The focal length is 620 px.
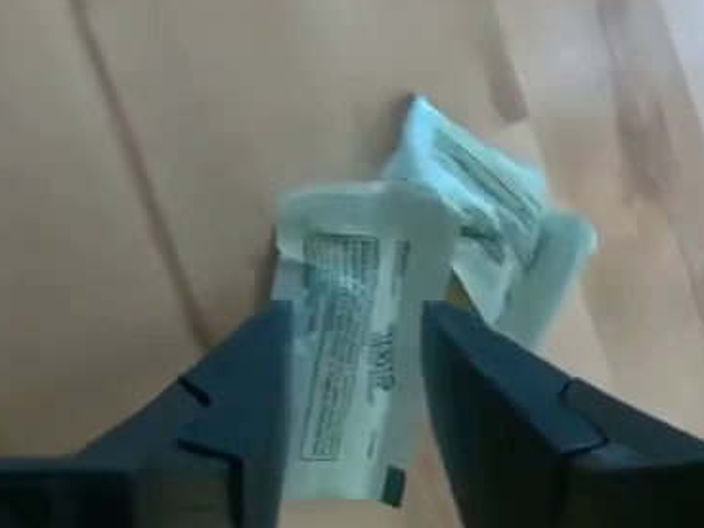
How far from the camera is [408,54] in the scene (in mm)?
128

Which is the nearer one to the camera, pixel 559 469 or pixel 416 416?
pixel 559 469

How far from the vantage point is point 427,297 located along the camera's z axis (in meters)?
0.116

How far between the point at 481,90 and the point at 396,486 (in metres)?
0.084

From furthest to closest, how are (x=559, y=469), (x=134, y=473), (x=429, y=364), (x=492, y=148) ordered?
1. (x=492, y=148)
2. (x=429, y=364)
3. (x=559, y=469)
4. (x=134, y=473)

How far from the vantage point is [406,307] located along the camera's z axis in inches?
4.52

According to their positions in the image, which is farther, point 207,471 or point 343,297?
point 343,297

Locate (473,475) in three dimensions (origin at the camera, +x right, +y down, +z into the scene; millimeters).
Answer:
(16, 28, 87)

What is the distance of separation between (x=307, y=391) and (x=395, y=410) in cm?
1.8

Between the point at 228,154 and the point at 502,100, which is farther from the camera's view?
the point at 502,100

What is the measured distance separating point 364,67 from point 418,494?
0.282ft

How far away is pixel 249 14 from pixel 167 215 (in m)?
0.041

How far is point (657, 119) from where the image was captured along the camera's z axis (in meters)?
0.161

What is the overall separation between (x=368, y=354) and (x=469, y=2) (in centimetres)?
8.0

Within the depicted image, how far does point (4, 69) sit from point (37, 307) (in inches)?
1.51

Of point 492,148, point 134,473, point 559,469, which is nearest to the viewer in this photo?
point 134,473

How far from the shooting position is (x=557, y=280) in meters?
0.134

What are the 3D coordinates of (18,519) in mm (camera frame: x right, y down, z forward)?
(-20, 15, 36)

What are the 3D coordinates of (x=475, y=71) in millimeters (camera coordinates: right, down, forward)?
(27, -42, 136)

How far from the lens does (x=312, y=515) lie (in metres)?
0.118

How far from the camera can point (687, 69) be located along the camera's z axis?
0.167 metres

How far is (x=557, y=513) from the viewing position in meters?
0.064

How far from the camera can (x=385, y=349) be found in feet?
0.376
